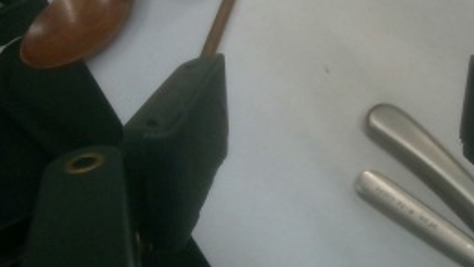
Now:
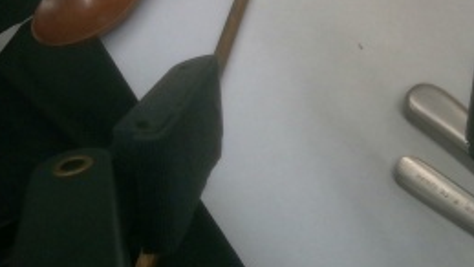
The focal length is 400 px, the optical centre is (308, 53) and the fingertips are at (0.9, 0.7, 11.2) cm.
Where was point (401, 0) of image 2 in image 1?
[364, 28]
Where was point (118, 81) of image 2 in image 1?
[100, 102]
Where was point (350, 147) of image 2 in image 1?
[316, 162]
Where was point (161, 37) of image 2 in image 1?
[143, 60]
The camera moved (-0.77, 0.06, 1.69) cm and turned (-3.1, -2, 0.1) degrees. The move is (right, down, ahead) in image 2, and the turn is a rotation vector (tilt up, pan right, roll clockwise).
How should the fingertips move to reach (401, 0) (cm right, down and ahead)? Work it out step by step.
Same point in image 1: (364, 28)
Lens distortion: small
Without the rotation = (364, 28) rotated by (3.1, 2, -0.1) degrees = (379, 6)
Disparity in x = 379 - 401 = -22 px
Pixels from centre = 379 - 308 = 71 px
Depth = (focal length * move right - pixels from centre * move ahead) / disparity = (400 * (-0.77) - 71 * 1.69) / (-22) = (-308 - 119.99) / (-22) = -427.99 / (-22) = 19.5 cm
Right of the camera = (x - centre x) * depth / focal length = (401 - 308) * 19.5 / 400 = 4.5 cm
Down from the camera = (y - centre y) * depth / focal length = (0 - 53) * 19.5 / 400 = -2.6 cm
Offset = (right, down, depth) - fingertips = (4.5, -2.6, 19.5) - (0.9, 0.7, 11.2) = (3.6, -3.3, 8.3) cm
Between the fingers? no
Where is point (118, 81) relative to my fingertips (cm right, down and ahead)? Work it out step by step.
Same point in image 1: (100, 102)
Lens distortion: small
Without the rotation = (100, 102) rotated by (3.1, 2, -0.1) degrees = (118, 80)
Disparity in y = 80 - 81 = -1 px, too small to triangulate
Depth by eye: about 19.0 cm
Right of the camera = (x - centre x) * depth / focal length = (118 - 308) * 19.0 / 400 = -9.0 cm
Down from the camera = (y - centre y) * depth / focal length = (81 - 53) * 19.0 / 400 = 1.3 cm
Offset = (right, down, depth) - fingertips = (-9.0, 1.3, 19.0) - (0.9, 0.7, 11.2) = (-9.9, 0.6, 7.8) cm
Between the fingers? no
